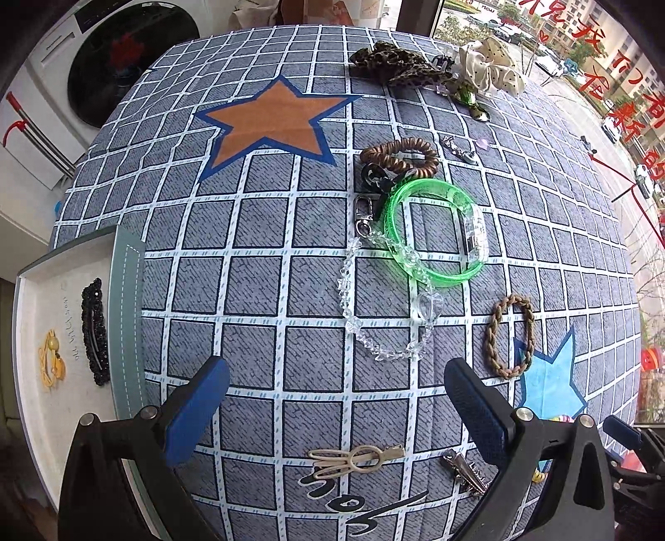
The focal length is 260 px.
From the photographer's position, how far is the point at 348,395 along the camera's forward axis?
13.8 cm

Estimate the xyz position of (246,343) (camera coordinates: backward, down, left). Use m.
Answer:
(-0.144, 0.035, 0.053)

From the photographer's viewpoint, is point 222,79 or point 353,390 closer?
point 353,390

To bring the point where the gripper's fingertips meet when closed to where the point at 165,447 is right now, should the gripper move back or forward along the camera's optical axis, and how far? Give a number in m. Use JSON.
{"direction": "back", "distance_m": 0.079}

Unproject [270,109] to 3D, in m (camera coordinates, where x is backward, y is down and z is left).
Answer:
(-0.195, -0.164, 0.061)

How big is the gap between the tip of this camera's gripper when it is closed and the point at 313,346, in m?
0.019

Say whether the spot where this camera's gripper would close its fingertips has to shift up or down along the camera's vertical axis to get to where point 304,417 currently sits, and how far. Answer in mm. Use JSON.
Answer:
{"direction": "down", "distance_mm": 42}

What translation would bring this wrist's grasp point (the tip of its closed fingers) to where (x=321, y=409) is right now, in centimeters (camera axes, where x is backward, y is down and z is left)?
(-0.5, 3.7, 0.8)

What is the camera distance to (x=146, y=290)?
0.148m

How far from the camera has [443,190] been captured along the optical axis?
171 millimetres

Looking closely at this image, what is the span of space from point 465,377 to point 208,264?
0.159 m

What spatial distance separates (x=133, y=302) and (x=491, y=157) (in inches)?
12.97

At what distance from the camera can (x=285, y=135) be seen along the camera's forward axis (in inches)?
7.28

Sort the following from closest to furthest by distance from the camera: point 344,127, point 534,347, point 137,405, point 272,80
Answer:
point 137,405, point 534,347, point 344,127, point 272,80

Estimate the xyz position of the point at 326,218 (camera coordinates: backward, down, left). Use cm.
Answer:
(-16.6, -4.4, 0.6)

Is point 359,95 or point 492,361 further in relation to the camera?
point 359,95

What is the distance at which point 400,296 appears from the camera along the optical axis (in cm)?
15.5

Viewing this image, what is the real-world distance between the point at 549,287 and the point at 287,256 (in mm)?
214

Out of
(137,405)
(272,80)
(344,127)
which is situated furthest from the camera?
(272,80)

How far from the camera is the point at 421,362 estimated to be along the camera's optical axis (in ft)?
0.477

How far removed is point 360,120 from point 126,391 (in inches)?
10.78

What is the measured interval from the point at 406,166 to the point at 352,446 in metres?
0.183

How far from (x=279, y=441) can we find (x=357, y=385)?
0.059 metres

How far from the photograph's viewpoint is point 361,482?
124 mm

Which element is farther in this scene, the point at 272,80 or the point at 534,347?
the point at 272,80

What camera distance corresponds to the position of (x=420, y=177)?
16.8 cm

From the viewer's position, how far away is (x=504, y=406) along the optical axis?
6.7 centimetres
